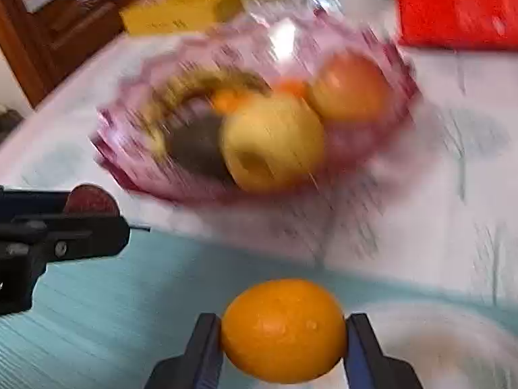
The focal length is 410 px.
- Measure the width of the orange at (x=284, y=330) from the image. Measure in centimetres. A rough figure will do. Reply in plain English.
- roughly 3 cm
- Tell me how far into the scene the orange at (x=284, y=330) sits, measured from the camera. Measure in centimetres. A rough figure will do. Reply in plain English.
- Estimated at 11 cm.
